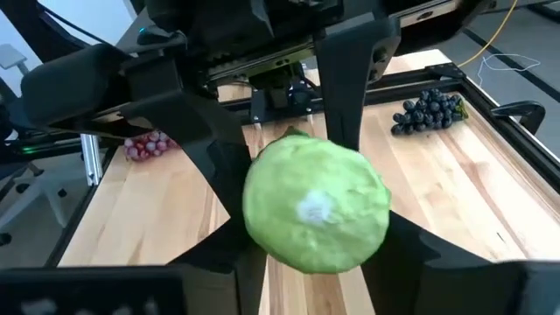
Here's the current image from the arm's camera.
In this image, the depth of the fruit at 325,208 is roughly 7.0 centimetres.
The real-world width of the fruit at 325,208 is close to 4.0 centimetres.
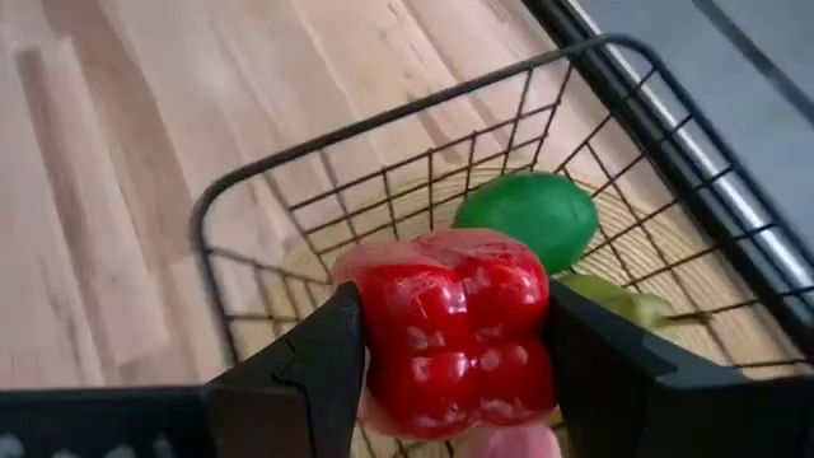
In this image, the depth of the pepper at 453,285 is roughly 8.7 centimetres.
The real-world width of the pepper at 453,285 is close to 4.0 centimetres.
